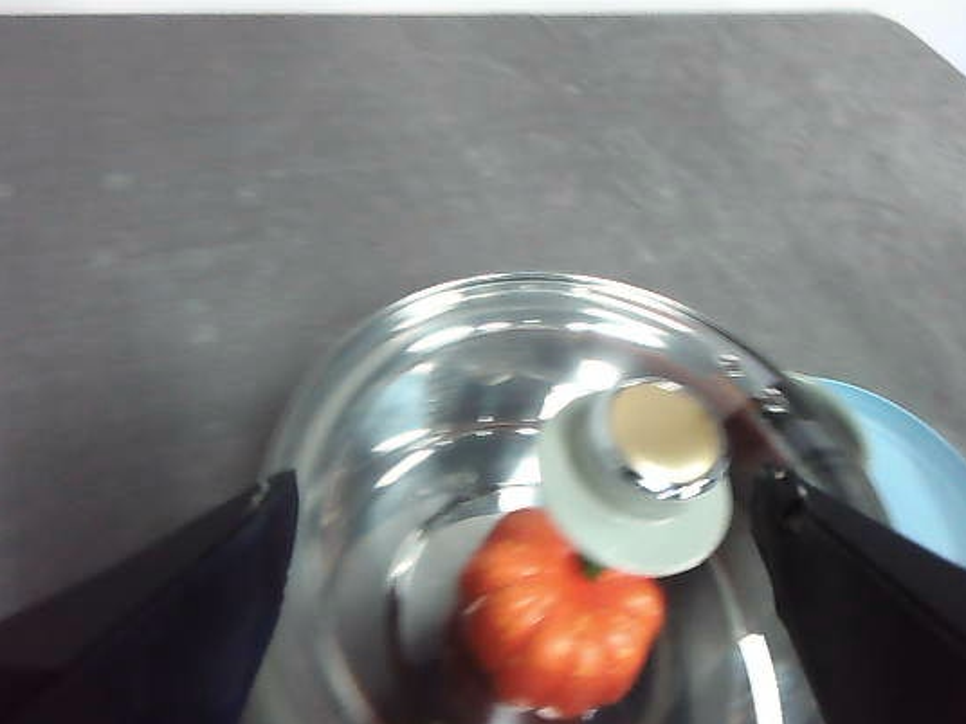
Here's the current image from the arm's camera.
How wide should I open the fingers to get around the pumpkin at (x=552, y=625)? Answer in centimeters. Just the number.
7.6
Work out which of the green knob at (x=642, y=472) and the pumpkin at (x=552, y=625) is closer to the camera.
green knob
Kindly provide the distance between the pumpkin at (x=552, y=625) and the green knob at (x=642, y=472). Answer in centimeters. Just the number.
8.2
